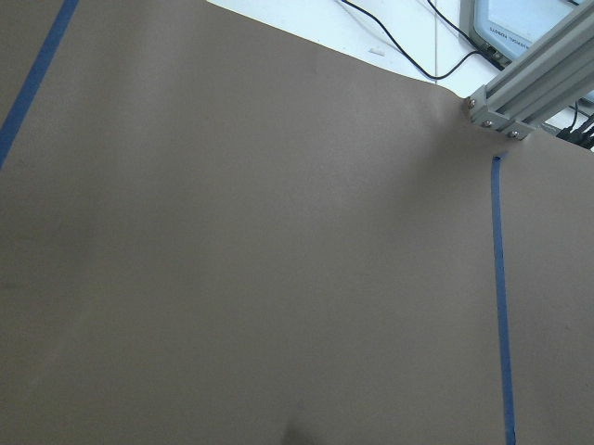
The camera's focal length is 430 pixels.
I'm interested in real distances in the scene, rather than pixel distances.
straight-line distance the point at <486, 127> to the point at <569, 66> ... 9 cm
farther from camera (the point at <486, 127> vs the point at <427, 309>) ... the point at <486, 127>
the point at <541, 362> or the point at <256, 275> in front ... the point at <256, 275>
depth to the point at <212, 197> ... 32 cm
